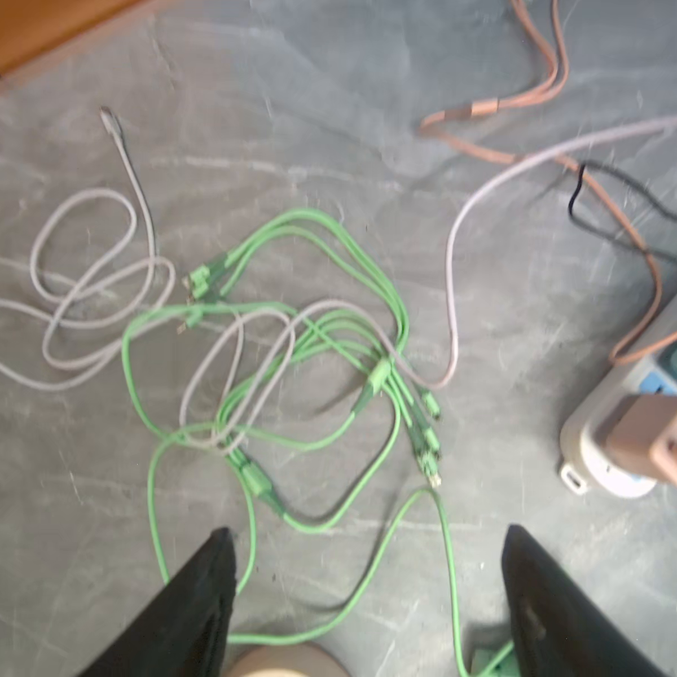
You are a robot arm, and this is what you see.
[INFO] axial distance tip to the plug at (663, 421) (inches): 3.5
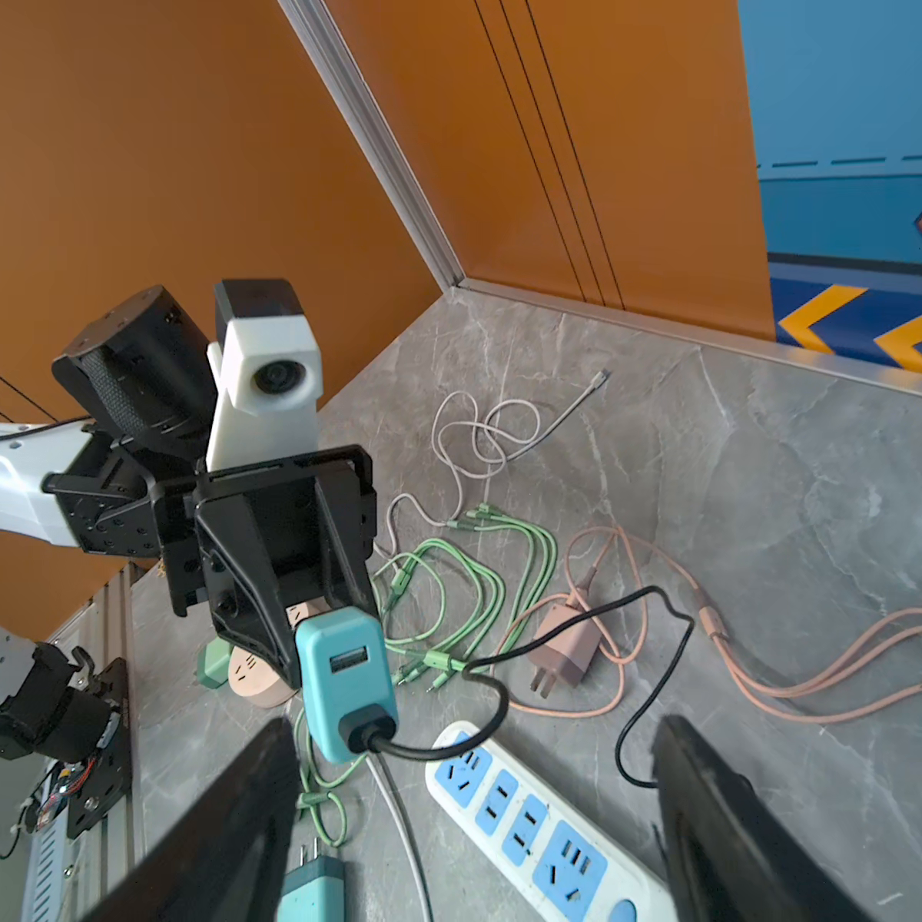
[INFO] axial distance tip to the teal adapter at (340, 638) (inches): 2.5
